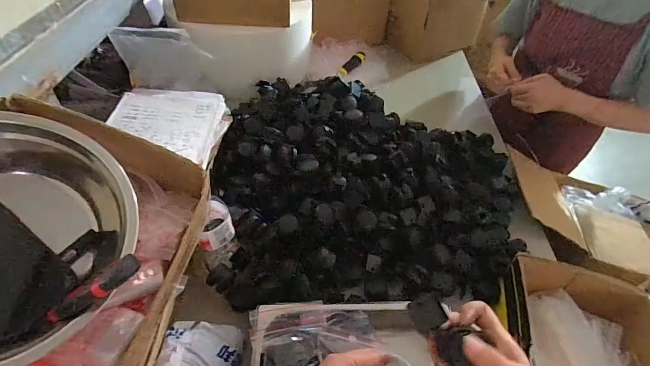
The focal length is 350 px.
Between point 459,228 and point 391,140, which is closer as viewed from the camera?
point 459,228

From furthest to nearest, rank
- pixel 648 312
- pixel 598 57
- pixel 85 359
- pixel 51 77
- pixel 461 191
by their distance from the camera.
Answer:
pixel 598 57, pixel 461 191, pixel 51 77, pixel 648 312, pixel 85 359

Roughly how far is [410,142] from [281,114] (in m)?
0.306

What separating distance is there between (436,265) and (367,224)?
0.148 meters

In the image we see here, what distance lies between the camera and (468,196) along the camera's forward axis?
760mm

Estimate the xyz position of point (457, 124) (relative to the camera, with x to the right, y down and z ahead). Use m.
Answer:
(0.389, -0.171, 1.036)

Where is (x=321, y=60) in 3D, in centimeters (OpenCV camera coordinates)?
(-1.2, -40.2, 115.9)

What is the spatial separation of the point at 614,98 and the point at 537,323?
2.044 feet

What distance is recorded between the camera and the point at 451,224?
2.341 ft

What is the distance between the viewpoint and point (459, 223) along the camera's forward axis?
0.717 metres

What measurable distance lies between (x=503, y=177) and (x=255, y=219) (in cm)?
60.7

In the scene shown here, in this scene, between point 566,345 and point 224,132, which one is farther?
point 224,132

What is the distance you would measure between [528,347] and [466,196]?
0.314 meters

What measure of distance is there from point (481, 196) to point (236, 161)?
540 mm

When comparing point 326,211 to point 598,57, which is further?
point 598,57

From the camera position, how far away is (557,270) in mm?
639

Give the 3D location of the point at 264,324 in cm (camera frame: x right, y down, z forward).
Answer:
(-9.7, 22.4, 55.9)

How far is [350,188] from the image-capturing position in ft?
2.270

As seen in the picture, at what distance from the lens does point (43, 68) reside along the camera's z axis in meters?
0.615

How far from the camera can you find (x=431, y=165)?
2.524ft

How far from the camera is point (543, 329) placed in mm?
621

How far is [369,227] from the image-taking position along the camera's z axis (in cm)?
68.3

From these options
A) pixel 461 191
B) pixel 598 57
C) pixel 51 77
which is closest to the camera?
pixel 51 77
